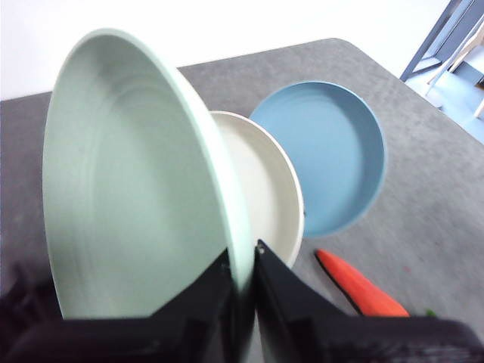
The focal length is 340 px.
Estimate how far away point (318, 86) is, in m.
0.430
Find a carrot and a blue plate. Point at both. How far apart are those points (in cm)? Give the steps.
Carrot: pixel (370, 299), depth ≈ 42.0 cm
Blue plate: pixel (327, 128), depth ≈ 44.4 cm
Gap in the image plane ≈ 21.7 cm
Depth gap = 44.4 - 42.0 = 2.4 cm
Distance = sqrt(gap in the image plane^2 + depth gap^2) = sqrt(21.7^2 + 2.4^2) = 21.8 cm
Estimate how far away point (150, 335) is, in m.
0.054
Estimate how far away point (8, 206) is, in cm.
40.8
